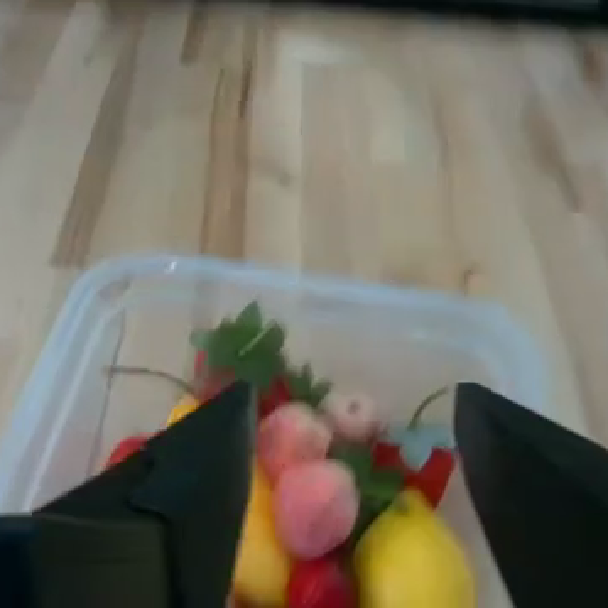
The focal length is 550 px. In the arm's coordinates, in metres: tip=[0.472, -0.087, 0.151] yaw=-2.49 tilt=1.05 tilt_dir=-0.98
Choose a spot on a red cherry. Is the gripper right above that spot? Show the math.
Red cherry: pixel (320, 585)
Going straight down, the gripper lands at: (309, 541)
Gap right in the picture ≈ 0.003 m
Gap up in the picture ≈ -0.014 m
Picture right, in the arm's axes = (cos(yaw), sin(yaw)) = (cos(-2.49), sin(-2.49)) = (-0.795, -0.606)
Picture up, in the arm's axes = (-sin(yaw), cos(yaw)) = (0.606, -0.795)
Move = gap right × picture right + gap up × picture up = 0.003 × (-0.795, -0.606) + (-0.014) × (0.606, -0.795) = (-0.011, 0.009) m
New position = tip + move = (0.472, -0.087) + (-0.011, 0.009) = (0.461, -0.078) m
Length of the move = √((-0.011)² + 0.009²) = 0.014 m
Lined up (within 0.02 m)? 0.014 < 0.02, so yes
